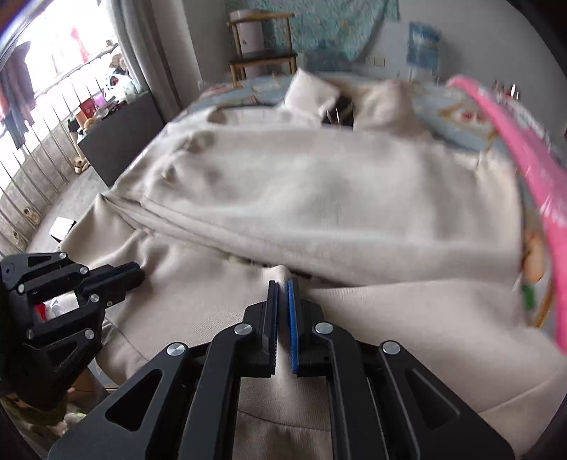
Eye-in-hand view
I want the one farther from the camera, the point at (270, 80) or the jacket seen at (337, 198). Reply in plain English.
It would be the point at (270, 80).
closer to camera: the point at (239, 186) or the point at (319, 276)? Reply in plain English.
Closer: the point at (319, 276)
How far is the point at (443, 127) from where the picture was taken? Reply in plain English.
25.8 centimetres or so.
Can you tell how far the point at (363, 123) is from the camera? Reply in plain English.
The depth is 24.1 centimetres.
